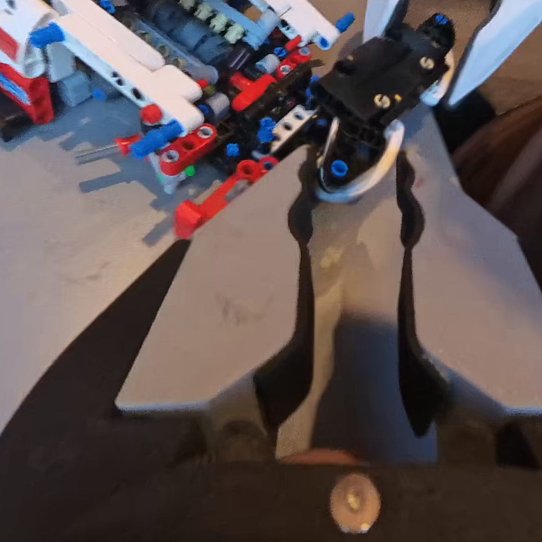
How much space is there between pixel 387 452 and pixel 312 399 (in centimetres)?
3.3

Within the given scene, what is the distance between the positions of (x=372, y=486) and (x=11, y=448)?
4.8cm

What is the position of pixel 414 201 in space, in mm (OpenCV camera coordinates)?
(35, -17, 100)

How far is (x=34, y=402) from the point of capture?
2.99 inches

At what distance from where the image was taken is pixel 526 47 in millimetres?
1304

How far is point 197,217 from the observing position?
0.16 metres

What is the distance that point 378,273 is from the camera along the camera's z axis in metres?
0.19

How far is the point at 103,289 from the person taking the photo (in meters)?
0.17

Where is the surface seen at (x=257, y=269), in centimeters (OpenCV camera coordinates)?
(-0.2, -0.1, 9.0)

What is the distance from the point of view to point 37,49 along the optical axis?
0.496 feet

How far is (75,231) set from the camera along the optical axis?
0.17 meters

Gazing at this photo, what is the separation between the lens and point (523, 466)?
5.9cm

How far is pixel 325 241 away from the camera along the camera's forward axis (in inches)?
7.42

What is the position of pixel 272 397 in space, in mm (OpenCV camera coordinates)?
(1, 19, 77)
